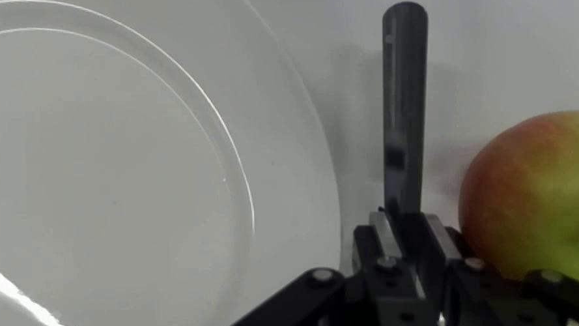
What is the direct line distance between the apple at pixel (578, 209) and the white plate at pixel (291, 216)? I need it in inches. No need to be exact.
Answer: 4
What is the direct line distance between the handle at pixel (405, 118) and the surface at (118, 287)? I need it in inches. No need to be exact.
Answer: 6
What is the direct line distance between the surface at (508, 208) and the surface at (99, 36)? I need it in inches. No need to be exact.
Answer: 7
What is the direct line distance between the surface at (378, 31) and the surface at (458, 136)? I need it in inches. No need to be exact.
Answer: 2
